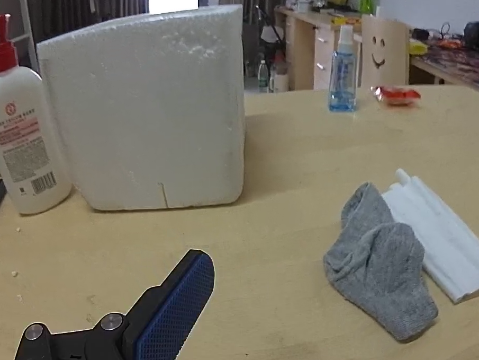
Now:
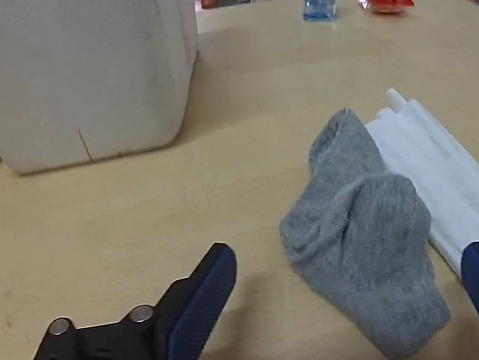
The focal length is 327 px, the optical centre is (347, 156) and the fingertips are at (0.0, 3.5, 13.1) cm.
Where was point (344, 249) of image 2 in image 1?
[367, 272]
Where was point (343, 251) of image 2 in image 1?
[367, 272]
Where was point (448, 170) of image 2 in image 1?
[438, 224]
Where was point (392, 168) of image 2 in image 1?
[399, 220]
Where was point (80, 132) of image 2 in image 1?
[162, 186]
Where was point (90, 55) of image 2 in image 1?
[183, 131]
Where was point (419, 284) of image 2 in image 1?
[417, 291]
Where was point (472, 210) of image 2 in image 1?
[456, 249]
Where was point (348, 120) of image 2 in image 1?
[369, 190]
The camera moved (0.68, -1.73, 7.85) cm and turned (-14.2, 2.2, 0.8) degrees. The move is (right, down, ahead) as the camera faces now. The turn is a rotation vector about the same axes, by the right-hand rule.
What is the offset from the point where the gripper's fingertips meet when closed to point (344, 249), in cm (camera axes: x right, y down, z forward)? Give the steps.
In image 1: (367, 272)
Lens distortion: too large to triangulate
Estimated depth ≈ 13.6 cm
Right of the camera = (x − centre x) × depth ÷ focal length = (344 − 347) × 13.6 ÷ 327 = -0.1 cm
Down from the camera = (y − centre y) × depth ÷ focal length = (249 − 156) × 13.6 ÷ 327 = 3.9 cm
From the fingertips = (right, down, depth) − fingertips = (-0.1, 3.9, 13.6) − (0.0, 3.5, 13.1) = (-0.1, 0.4, 0.5) cm
Between the fingers? yes
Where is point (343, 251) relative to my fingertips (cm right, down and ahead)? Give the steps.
In image 1: (367, 272)
Lens distortion: too large to triangulate
Estimated depth ≈ 13.5 cm
Right of the camera = (x − centre x) × depth ÷ focal length = (343 − 347) × 13.5 ÷ 327 = -0.2 cm
Down from the camera = (y − centre y) × depth ÷ focal length = (251 − 156) × 13.5 ÷ 327 = 3.9 cm
From the fingertips = (right, down, depth) − fingertips = (-0.2, 3.9, 13.5) − (0.0, 3.5, 13.1) = (-0.2, 0.4, 0.4) cm
Between the fingers? yes
